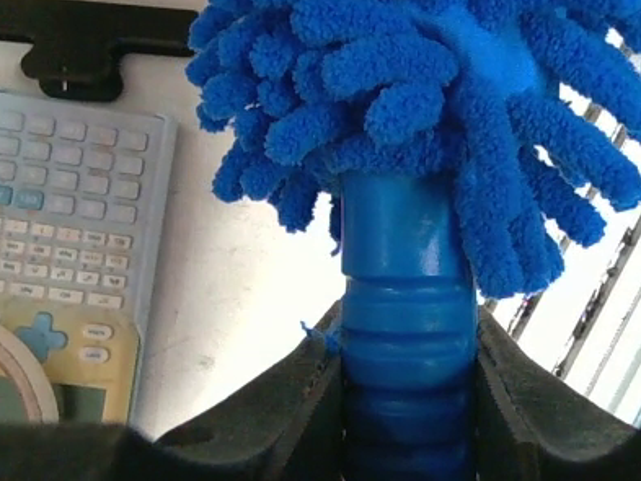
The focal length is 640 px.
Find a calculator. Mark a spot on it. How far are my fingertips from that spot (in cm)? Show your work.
Where the fingertips would meet: at (408, 316), depth ≈ 14.9 cm
Calculator: at (69, 178), depth ≈ 27.2 cm
Forward = object depth − fingertip depth = 27.2 − 14.9 = 12.3 cm
Right of the fingertips ≈ -14.6 cm
Down from the fingertips ≈ -4.4 cm
Straight-line distance = √(forward² + right² + down²) = √(12.3² + (-14.6)² + (-4.4)²) = 19.6 cm
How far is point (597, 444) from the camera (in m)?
0.071
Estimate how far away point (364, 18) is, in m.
0.099
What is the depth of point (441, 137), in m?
0.107
